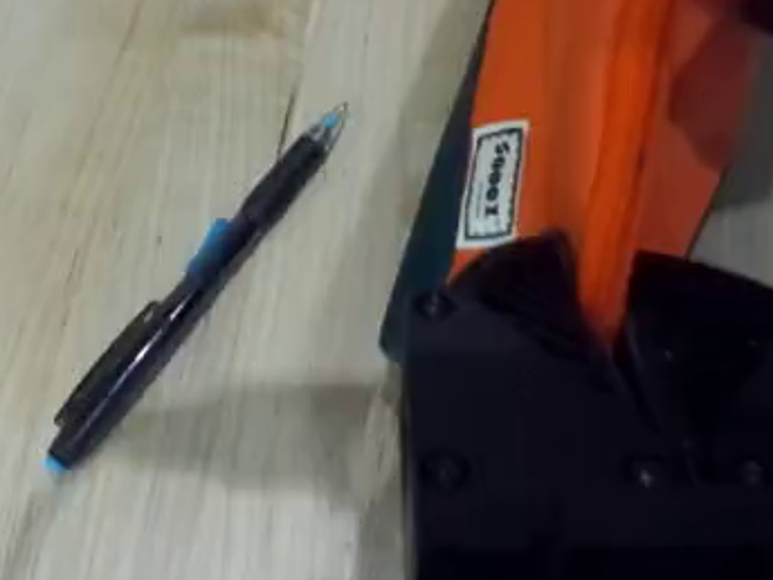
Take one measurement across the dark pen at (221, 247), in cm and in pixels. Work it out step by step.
Real size ~ 14.1 cm
Edge pixels: (50, 463), (332, 110)
Apparent size = sqrt((332 - 50)**2 + (463 - 110)**2) = 452 px
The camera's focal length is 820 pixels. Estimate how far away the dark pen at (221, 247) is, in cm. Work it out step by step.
Distance = focal length * real size / apparent size = 820 * 14.1 / 452 = 25.6 cm
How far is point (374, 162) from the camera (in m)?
0.282
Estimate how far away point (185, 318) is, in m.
0.260
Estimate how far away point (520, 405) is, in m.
0.119
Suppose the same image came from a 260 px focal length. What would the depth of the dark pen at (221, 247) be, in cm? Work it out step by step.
Distance = focal length * real size / apparent size = 260 * 14.1 / 452 = 8.1 cm
